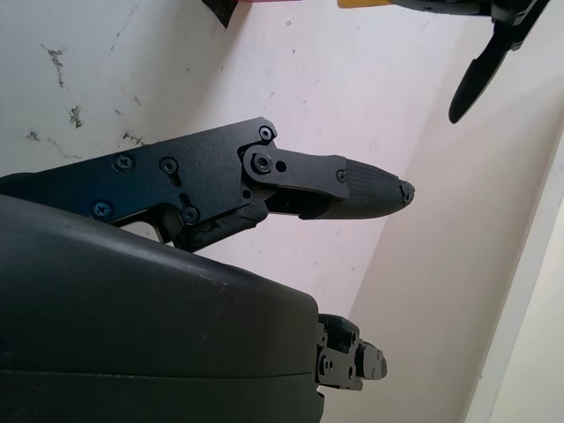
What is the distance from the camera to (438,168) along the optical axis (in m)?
0.644

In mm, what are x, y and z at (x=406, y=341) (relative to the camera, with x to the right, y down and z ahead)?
(196, 215, 576)

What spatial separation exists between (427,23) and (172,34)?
0.532m

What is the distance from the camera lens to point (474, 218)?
59.8cm

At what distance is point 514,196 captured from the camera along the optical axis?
58.8cm

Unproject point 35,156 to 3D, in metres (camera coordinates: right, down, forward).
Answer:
(-0.133, -0.029, 0.180)

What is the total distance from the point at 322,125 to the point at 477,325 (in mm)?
410

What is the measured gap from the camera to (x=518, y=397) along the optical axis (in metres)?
0.507

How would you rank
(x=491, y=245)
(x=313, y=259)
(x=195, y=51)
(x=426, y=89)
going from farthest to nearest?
(x=426, y=89) > (x=491, y=245) > (x=313, y=259) > (x=195, y=51)

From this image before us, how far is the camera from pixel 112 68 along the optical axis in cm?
19.9

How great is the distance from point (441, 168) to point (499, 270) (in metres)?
0.204

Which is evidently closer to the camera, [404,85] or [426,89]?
[404,85]

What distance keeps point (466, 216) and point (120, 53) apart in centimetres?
58.2

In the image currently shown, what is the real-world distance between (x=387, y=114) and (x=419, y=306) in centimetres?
32.4

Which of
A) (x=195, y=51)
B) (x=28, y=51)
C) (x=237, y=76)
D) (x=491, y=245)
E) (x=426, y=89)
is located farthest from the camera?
(x=426, y=89)

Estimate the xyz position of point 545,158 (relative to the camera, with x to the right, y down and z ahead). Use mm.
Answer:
(441, -93, 590)

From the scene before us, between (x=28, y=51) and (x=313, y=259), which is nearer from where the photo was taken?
(x=28, y=51)

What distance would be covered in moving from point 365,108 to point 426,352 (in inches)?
15.74

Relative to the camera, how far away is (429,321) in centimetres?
57.3

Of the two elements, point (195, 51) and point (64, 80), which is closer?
point (64, 80)

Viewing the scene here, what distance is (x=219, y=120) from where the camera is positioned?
0.277 metres

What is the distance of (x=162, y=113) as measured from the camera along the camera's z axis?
23.3 centimetres

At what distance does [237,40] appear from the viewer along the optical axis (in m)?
0.270
